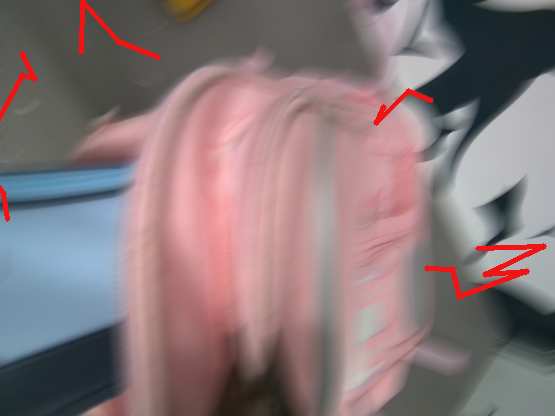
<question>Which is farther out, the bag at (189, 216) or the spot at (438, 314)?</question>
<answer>the spot at (438, 314)</answer>
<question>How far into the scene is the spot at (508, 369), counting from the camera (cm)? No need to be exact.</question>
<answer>roughly 51 cm</answer>
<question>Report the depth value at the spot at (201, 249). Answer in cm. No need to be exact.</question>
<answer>roughly 7 cm</answer>
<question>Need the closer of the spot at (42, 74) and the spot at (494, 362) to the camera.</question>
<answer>the spot at (42, 74)</answer>
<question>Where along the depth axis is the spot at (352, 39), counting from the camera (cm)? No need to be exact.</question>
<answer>roughly 37 cm</answer>
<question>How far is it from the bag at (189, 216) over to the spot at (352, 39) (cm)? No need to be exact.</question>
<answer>roughly 41 cm</answer>
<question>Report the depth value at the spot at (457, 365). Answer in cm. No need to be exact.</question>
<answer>roughly 44 cm</answer>
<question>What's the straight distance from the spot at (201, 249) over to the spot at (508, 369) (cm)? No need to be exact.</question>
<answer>roughly 71 cm</answer>
